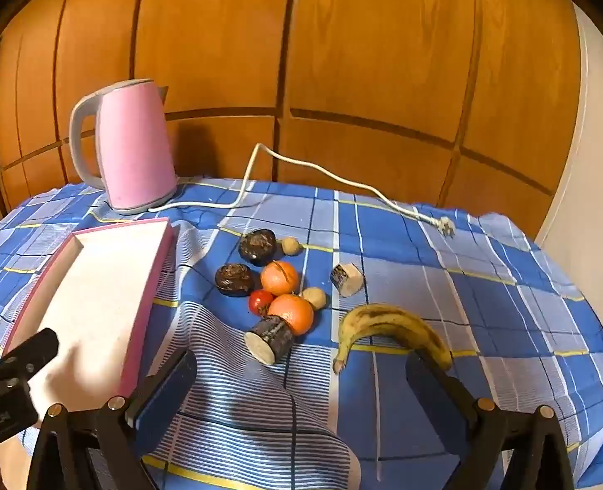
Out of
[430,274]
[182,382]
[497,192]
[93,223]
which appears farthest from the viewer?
[497,192]

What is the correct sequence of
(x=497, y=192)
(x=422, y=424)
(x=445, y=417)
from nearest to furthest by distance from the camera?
1. (x=445, y=417)
2. (x=422, y=424)
3. (x=497, y=192)

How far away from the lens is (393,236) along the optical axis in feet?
1.32

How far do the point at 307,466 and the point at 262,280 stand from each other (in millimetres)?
184

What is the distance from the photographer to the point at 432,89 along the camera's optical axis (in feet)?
1.30

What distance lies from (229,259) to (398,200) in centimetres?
40.1

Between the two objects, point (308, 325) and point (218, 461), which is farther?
point (308, 325)

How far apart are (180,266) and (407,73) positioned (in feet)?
1.68

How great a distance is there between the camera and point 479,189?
0.49m

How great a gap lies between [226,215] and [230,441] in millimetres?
328

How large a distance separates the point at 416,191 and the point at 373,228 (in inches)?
7.75

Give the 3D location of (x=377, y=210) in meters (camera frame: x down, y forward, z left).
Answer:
(-0.066, 0.460, -0.141)

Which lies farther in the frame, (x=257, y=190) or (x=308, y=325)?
(x=257, y=190)

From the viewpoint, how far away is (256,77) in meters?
0.43

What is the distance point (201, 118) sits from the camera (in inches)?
18.84

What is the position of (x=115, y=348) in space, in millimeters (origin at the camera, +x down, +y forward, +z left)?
(90, 175, 173)

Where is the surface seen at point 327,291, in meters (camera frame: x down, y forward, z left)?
(0.052, 0.282, -0.029)

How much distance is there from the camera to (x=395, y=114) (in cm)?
44.0

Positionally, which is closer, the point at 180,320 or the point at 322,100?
the point at 180,320

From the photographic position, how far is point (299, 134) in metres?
0.49

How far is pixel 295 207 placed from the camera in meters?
0.44

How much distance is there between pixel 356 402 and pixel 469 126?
1.832 ft

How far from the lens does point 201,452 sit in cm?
12.1
